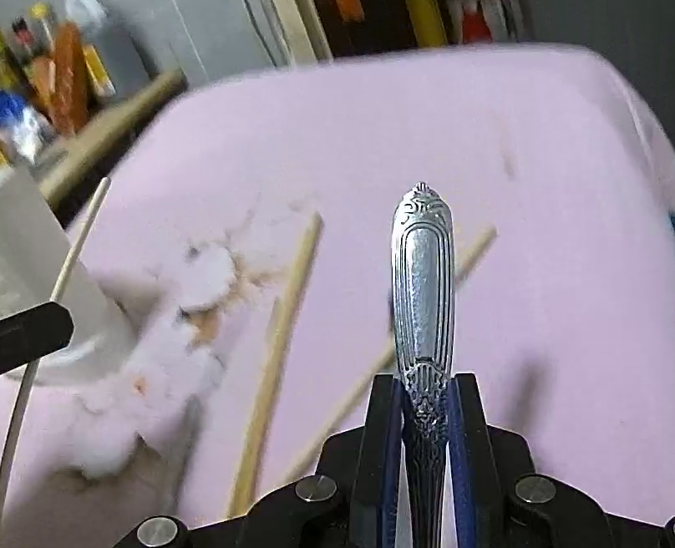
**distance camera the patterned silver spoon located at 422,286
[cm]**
It's about 12.0 cm away.

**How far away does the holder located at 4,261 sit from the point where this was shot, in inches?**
The camera is 9.4 in from the holder located at 4,261.

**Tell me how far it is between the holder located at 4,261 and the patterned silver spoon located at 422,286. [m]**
0.237 m

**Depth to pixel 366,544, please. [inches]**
The depth is 2.7 in.

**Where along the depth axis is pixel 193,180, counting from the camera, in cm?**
Close to 42.2 cm.

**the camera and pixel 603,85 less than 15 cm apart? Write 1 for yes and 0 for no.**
0

